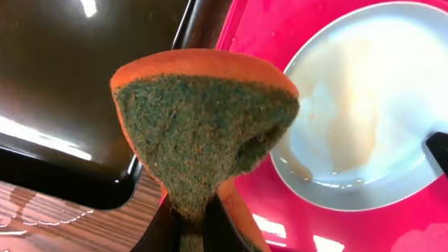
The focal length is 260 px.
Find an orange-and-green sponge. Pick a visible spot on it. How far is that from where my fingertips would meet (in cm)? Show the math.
Where the fingertips would meet: pixel (191, 201), depth ≈ 9.5 cm
Orange-and-green sponge: pixel (205, 124), depth ≈ 7.6 cm
Ahead = object depth - fingertip depth = 7.6 - 9.5 = -1.9 cm
Right of the fingertips ≈ 0.4 cm
Down from the fingertips ≈ -2.9 cm
Straight-line distance = √(ahead² + right² + down²) = √((-1.9)² + 0.4² + (-2.9)²) = 3.5 cm
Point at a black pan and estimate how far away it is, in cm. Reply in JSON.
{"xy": [57, 59], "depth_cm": 21.6}
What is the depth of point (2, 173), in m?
0.215
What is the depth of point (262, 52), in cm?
22.1
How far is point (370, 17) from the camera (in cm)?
21.3
